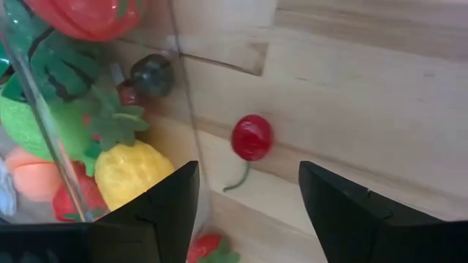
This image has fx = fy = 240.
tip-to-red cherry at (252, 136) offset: Left by 0.00 metres / up by 0.01 metres / forward by 0.02 metres.
